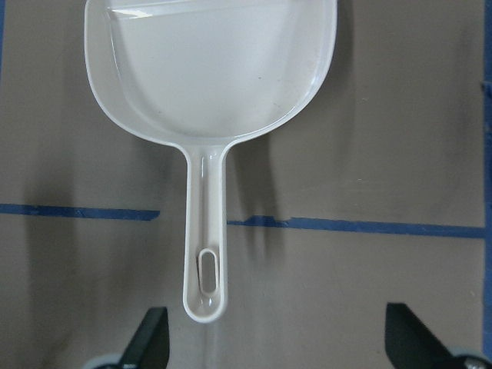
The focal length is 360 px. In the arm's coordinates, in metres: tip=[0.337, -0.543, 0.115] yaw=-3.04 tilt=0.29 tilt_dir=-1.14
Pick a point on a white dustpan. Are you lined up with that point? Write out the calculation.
White dustpan: at (198, 77)
Spot straight below the gripper: (278, 281)
Error right in the image: about -0.061 m
Error up in the image: about 0.170 m
Image right, in the arm's axes = (cos(yaw), sin(yaw)) = (cos(-3.04), sin(-3.04)) = (-0.995, -0.101)
Image up, in the arm's axes = (-sin(yaw), cos(yaw)) = (0.101, -0.995)
Move = error right * image right + error up * image up = -0.061 * (-0.995, -0.101) + 0.170 * (0.101, -0.995) = (0.078, -0.163) m
New position = tip + move = (0.337, -0.543) + (0.078, -0.163) = (0.415, -0.706) m
Length of the move = sqrt(0.078^2 + (-0.163)^2) = 0.181 m
Lined up (within 0.02 m)? 0.181 >= 0.02, so no
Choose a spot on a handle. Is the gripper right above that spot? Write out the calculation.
Handle: at (209, 201)
Spot straight below the gripper: (278, 281)
Error right in the image: about -0.042 m
Error up in the image: about 0.059 m
Image right, in the arm's axes = (cos(yaw), sin(yaw)) = (cos(-3.04), sin(-3.04)) = (-0.995, -0.101)
Image up, in the arm's axes = (-sin(yaw), cos(yaw)) = (0.101, -0.995)
Move = error right * image right + error up * image up = -0.042 * (-0.995, -0.101) + 0.059 * (0.101, -0.995) = (0.048, -0.054) m
New position = tip + move = (0.337, -0.543) + (0.048, -0.054) = (0.385, -0.597) m
Length of the move = sqrt(0.048^2 + (-0.054)^2) = 0.072 m
Lined up (within 0.02 m)? 0.072 >= 0.02, so no
